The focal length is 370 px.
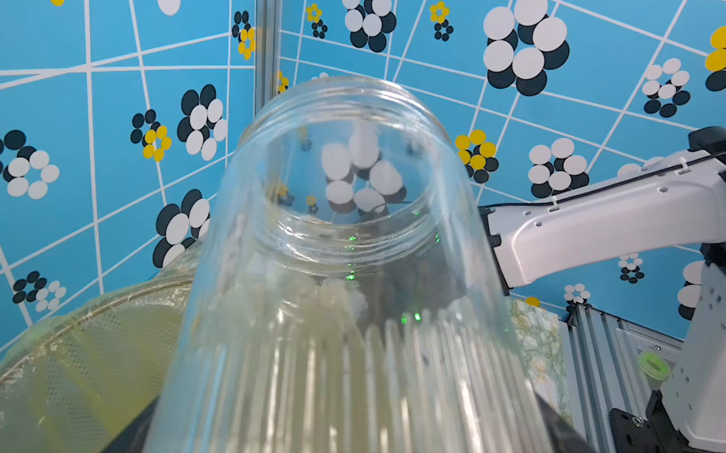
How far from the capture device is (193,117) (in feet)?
1.997

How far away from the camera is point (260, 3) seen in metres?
0.660

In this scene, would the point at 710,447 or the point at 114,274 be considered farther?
the point at 114,274

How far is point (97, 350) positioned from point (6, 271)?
263 mm

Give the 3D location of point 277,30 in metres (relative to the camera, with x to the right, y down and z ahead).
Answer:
(-0.169, -0.365, 0.699)

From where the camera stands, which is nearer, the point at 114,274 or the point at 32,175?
the point at 32,175

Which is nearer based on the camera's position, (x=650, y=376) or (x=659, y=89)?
(x=659, y=89)

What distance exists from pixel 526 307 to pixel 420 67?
48.3 centimetres

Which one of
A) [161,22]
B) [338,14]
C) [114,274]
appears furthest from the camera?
[338,14]

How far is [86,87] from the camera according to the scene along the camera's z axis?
0.418 m

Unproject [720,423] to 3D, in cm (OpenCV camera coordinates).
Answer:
(33.7, 17.4, 39.0)

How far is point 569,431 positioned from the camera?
7.8cm

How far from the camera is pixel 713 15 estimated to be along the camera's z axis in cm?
51.4

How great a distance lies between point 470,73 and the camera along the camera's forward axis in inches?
25.37

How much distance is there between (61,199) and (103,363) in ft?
0.911

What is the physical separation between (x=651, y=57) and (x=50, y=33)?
0.784 metres

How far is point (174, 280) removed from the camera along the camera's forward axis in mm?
289

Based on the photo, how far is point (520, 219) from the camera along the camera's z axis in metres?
0.348

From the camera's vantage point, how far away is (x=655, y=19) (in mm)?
535

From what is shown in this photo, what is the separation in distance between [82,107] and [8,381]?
33.1cm

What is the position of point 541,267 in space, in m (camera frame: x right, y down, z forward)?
(0.156, 0.032, 0.342)

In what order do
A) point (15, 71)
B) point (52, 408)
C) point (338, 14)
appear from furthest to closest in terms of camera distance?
point (338, 14) > point (15, 71) > point (52, 408)

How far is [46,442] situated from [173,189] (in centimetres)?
44.9
